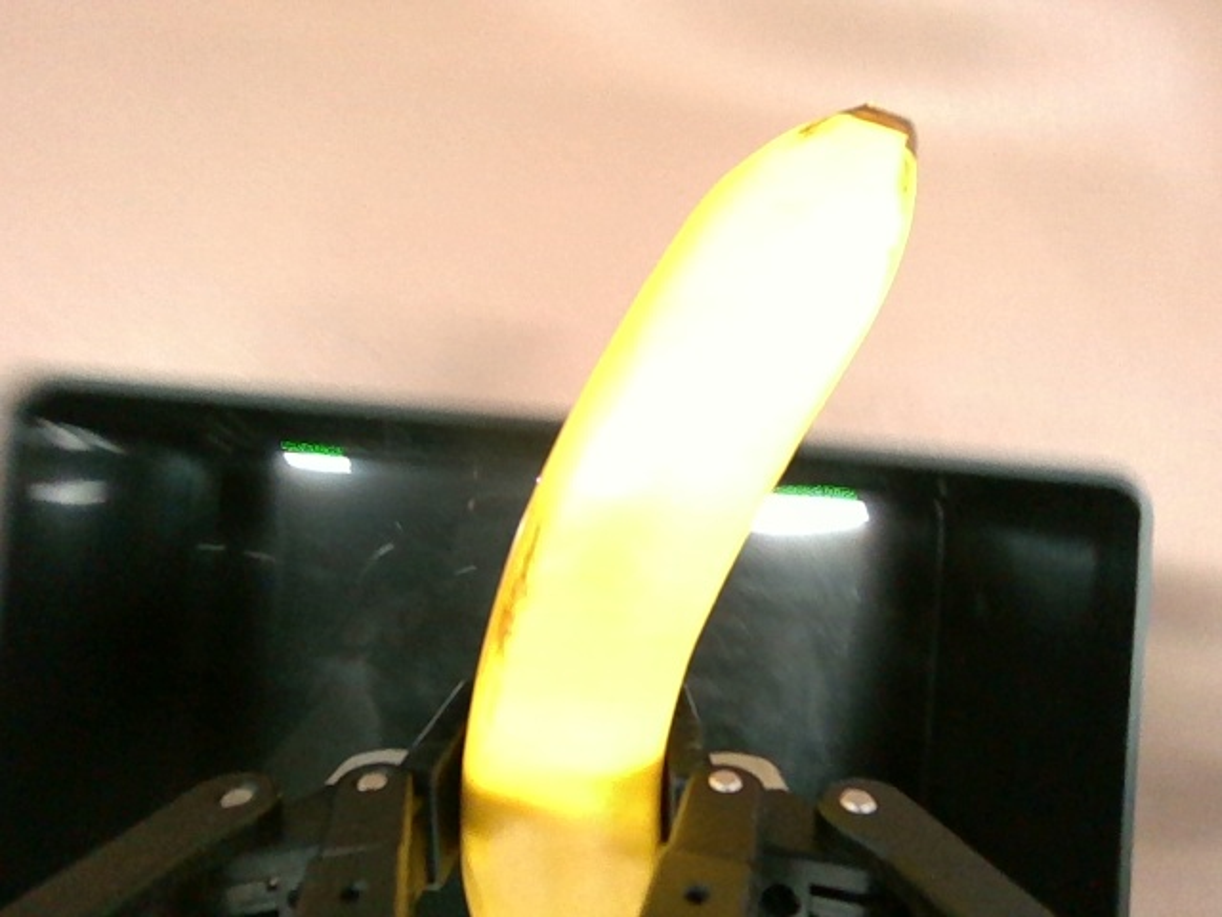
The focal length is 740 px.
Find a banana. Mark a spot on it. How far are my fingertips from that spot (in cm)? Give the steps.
Where the fingertips would meet: at (570, 746), depth ≈ 16.4 cm
Banana: at (749, 319), depth ≈ 10.3 cm
Forward = object depth − fingertip depth = 10.3 − 16.4 = -6.1 cm
Right of the fingertips ≈ 2.9 cm
Down from the fingertips ≈ -8.3 cm
Distance = √(forward² + right² + down²) = √((-6.1)² + 2.9² + (-8.3)²) = 10.7 cm
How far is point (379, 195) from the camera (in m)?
0.292
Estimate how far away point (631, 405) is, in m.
0.105
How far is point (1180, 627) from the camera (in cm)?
30.8
